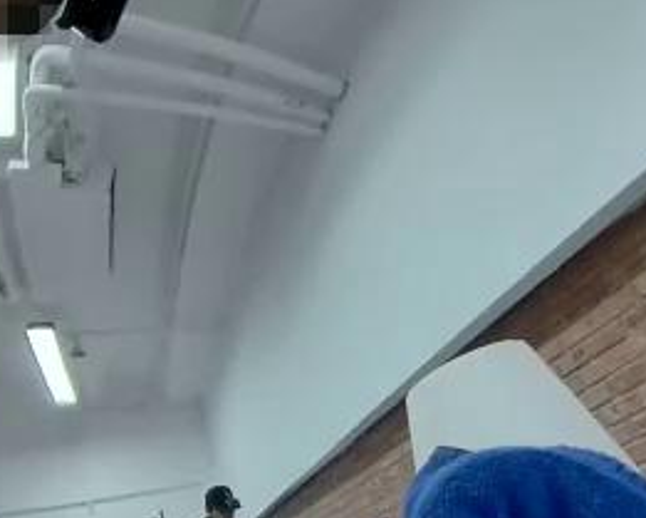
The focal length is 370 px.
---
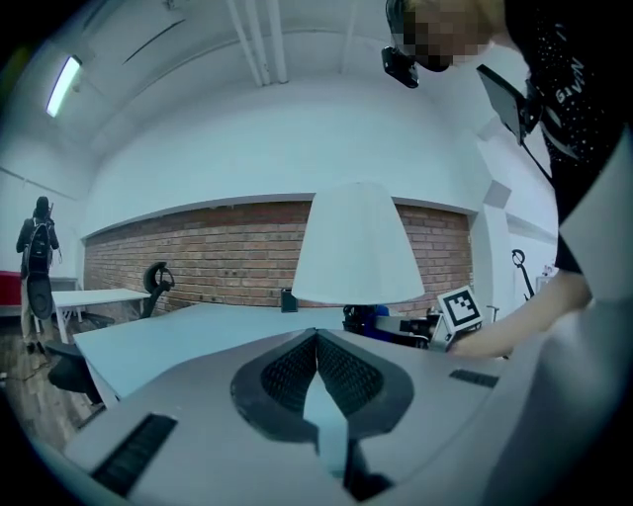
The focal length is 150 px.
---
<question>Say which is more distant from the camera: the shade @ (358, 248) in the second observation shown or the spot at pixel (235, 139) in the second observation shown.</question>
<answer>spot at pixel (235, 139) in the second observation shown</answer>
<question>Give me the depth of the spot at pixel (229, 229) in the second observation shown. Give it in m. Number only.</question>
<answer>0.96</answer>
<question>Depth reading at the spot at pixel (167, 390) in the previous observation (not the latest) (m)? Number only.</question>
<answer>4.49</answer>
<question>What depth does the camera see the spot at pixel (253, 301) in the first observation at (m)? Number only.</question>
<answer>2.87</answer>
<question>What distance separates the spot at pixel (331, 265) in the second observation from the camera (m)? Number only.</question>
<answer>0.18</answer>
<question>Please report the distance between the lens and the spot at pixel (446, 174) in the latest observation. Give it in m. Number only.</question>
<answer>0.89</answer>
